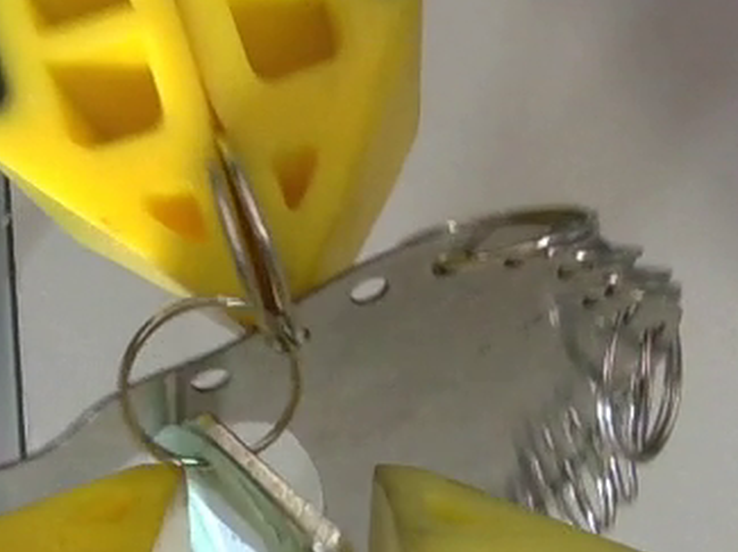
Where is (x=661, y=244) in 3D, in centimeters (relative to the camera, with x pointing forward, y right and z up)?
(31.5, 9.8, 1.1)

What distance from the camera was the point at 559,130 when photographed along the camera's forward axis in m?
0.34

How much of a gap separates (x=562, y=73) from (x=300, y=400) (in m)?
0.28

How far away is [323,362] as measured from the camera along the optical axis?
0.10 meters

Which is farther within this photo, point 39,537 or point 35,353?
point 35,353

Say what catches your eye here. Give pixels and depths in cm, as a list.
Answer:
- tiny pale silver metal key (269, 541): 9.8 cm

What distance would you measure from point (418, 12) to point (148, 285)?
0.23 meters

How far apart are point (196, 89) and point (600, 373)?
67mm

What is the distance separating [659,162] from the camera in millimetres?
332

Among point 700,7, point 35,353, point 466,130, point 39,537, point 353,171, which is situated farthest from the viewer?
point 700,7

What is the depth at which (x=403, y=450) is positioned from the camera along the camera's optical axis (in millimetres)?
109

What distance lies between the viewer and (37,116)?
88 millimetres

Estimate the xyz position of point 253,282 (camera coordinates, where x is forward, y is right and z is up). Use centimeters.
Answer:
(9.1, -1.2, -0.1)

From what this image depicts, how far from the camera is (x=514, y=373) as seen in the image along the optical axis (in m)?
0.12

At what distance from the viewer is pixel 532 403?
118 mm

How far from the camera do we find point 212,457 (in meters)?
0.10

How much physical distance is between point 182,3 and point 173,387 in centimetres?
4.2

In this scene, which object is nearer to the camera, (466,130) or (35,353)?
(35,353)
